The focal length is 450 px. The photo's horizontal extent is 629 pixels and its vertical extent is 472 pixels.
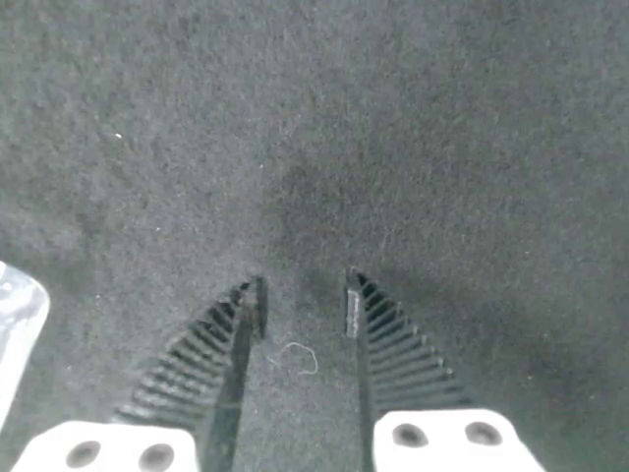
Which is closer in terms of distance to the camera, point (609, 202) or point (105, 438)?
point (105, 438)

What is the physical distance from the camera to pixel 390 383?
0.292ft

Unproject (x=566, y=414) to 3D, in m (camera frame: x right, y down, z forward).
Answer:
(0.083, 0.059, 0.144)

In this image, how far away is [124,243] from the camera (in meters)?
0.136

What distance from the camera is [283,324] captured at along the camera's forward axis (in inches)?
5.48

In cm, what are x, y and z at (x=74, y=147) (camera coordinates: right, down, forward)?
(-6.9, -2.4, 13.3)

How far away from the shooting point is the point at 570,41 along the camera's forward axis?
12.9 cm

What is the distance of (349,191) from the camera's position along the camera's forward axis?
0.440 feet

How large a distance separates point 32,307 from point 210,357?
0.215 feet

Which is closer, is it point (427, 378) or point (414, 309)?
point (427, 378)

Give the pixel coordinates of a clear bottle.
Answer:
(15,324)

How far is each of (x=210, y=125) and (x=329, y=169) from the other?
3.7 centimetres

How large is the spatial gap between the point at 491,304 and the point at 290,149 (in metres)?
0.078

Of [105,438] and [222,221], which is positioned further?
[222,221]

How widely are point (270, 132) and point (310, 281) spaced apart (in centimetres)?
4.7

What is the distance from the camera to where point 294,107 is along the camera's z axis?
13.1 cm

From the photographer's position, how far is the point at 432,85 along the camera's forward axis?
0.131 meters

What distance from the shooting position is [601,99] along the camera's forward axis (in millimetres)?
131
